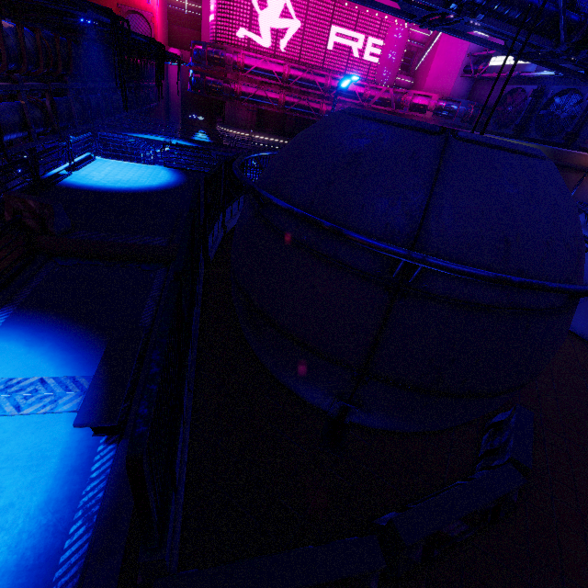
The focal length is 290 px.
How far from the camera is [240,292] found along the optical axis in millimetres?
5973

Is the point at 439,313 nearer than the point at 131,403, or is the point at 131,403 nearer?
the point at 439,313

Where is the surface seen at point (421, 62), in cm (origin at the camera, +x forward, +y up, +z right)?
(3638, 2859, 1574)

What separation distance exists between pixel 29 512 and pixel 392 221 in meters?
6.25

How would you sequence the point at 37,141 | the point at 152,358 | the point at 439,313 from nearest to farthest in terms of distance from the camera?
the point at 152,358 < the point at 439,313 < the point at 37,141

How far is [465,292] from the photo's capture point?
398cm

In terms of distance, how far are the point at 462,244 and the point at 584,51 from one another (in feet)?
45.9

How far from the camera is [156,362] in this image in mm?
2705

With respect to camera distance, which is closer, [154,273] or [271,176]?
[271,176]

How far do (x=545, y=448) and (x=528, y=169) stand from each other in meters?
5.73

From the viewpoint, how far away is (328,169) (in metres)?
4.64

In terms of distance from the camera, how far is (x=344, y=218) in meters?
4.30

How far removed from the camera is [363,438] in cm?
560

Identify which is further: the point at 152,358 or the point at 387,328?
the point at 387,328

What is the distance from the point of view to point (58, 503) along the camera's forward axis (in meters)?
4.05

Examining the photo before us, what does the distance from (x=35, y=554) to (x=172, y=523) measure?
5.83ft

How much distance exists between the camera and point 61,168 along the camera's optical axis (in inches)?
510

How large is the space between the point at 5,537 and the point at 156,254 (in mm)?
7123

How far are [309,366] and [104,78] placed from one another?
1183 inches

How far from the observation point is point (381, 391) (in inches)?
187

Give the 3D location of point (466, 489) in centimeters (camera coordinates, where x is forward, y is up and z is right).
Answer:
(426, -283, 250)

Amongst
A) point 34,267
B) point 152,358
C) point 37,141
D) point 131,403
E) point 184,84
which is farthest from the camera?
point 184,84

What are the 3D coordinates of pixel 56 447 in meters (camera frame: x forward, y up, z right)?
(4.60, -2.41, -3.71)
